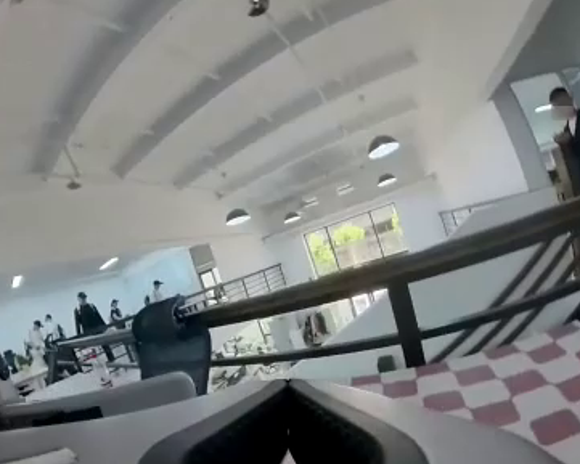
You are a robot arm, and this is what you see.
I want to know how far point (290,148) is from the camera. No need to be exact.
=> 520 cm
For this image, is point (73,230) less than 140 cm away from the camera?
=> no
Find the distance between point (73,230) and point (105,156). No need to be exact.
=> 132 cm
